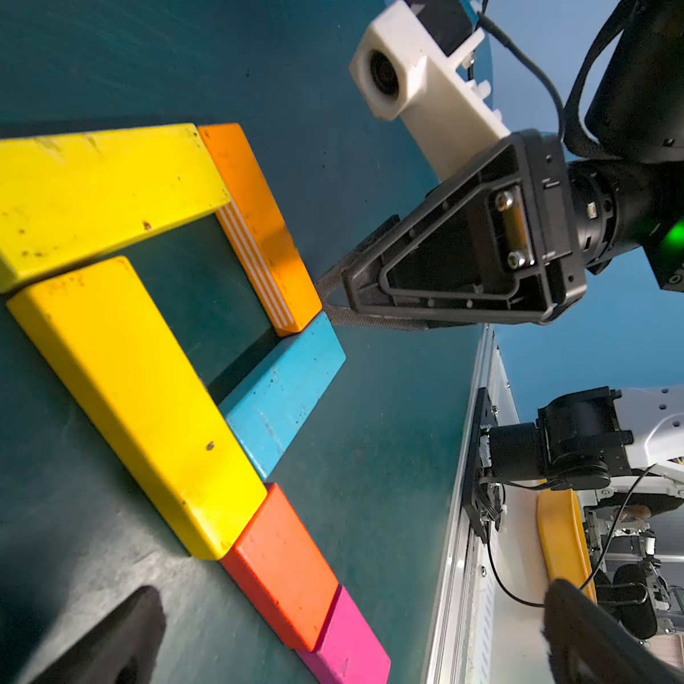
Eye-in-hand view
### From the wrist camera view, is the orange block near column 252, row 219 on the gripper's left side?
Yep

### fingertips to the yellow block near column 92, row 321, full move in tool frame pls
Left: 7.0 centimeters, then up: 5.1 centimeters, then forward: 3.4 centimeters

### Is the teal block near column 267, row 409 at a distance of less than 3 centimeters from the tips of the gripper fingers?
Nope

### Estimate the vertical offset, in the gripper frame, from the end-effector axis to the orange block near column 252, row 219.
Up: 6.6 centimeters

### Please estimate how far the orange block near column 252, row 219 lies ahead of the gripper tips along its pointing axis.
Around 10.9 centimeters

